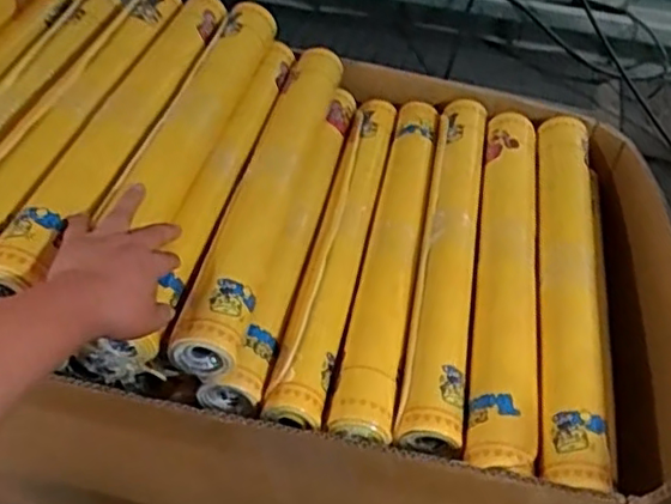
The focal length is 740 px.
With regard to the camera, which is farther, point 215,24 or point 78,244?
point 215,24

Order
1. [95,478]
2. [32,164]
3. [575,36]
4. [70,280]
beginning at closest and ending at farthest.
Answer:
1. [70,280]
2. [95,478]
3. [32,164]
4. [575,36]

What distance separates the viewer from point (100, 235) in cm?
62.4

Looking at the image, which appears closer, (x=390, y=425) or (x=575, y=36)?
(x=390, y=425)

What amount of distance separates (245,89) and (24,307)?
1.406 feet

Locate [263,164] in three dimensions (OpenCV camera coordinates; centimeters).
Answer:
(-8.2, -9.9, 84.4)

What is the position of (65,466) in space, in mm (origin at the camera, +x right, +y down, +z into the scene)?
(-258, 205, 704)

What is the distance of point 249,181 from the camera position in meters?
0.820

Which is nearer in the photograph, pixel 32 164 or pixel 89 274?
pixel 89 274

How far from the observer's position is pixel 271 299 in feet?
2.421

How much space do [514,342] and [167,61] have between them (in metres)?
0.501

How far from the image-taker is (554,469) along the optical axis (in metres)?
0.643

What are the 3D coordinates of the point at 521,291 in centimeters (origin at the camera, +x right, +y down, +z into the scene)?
(19.5, 4.1, 78.2)

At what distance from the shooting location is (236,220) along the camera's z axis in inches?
30.77

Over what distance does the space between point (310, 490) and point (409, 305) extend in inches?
8.94

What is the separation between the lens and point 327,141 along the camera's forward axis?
0.958 m

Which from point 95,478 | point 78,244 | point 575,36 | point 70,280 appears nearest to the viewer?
point 70,280

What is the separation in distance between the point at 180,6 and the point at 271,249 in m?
0.351

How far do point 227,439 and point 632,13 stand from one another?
4.198ft

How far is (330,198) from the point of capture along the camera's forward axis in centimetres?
87.9

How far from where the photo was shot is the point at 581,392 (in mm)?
681

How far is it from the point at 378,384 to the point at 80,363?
28.8 centimetres

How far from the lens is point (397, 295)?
78.0 cm
